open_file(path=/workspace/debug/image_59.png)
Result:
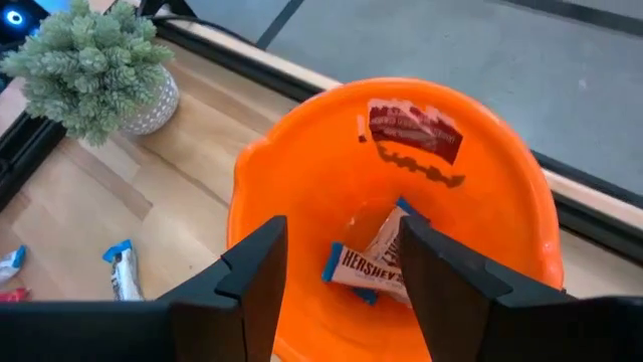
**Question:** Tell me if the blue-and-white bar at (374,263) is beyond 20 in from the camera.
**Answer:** No.

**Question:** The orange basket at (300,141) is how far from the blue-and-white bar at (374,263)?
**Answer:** 4.8 in.

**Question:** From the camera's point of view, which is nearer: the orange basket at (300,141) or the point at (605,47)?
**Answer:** The orange basket at (300,141).

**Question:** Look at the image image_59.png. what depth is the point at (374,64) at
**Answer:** 53.6 in.

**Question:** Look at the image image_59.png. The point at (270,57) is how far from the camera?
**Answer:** 15.5 in.

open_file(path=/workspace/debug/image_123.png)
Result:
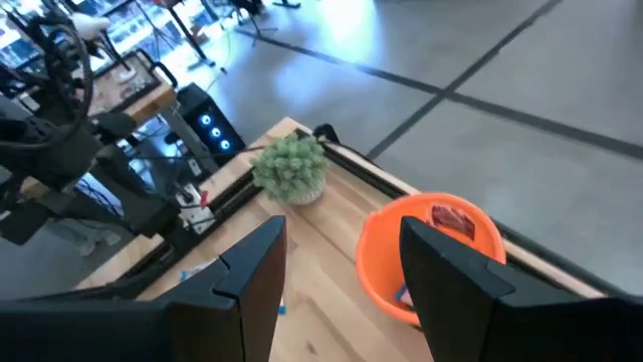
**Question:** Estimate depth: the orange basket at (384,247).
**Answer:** 17.7 in.

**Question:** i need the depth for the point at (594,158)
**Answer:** 55.1 in.

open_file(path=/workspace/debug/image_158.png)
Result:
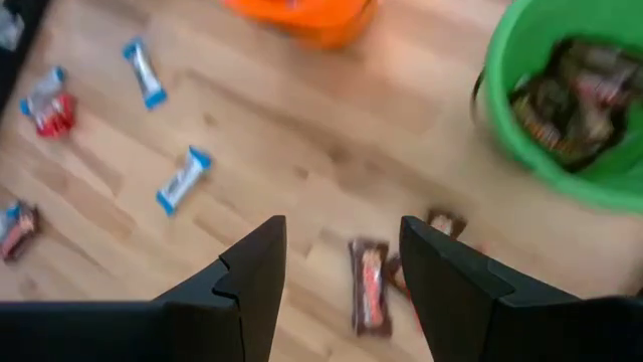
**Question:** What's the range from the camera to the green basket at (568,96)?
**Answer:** 10.8 in.

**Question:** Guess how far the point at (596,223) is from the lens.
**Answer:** 11.7 in.

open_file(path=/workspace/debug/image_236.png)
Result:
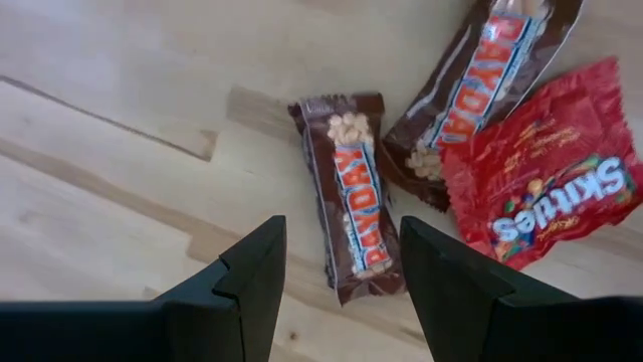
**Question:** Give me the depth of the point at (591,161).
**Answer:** 5.4 in.

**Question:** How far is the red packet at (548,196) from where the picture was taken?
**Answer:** 5.5 in.

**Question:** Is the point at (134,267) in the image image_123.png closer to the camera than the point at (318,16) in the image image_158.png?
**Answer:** No.

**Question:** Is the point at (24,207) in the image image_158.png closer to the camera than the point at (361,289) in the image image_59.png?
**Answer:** No.

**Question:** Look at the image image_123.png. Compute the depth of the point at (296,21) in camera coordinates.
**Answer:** 155.4 in.

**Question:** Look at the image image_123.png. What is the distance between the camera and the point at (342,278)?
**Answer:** 21.6 in.

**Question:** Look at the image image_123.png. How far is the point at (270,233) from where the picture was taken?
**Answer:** 3.5 in.

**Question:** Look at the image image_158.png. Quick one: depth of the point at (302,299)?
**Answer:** 14.7 in.

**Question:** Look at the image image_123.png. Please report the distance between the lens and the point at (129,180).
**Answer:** 17.5 in.

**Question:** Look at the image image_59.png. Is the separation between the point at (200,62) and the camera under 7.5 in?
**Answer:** No.

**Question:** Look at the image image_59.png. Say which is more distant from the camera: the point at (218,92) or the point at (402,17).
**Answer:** The point at (402,17).

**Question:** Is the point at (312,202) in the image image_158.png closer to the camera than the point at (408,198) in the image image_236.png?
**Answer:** No.

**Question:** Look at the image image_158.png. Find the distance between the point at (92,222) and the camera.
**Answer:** 18.5 in.

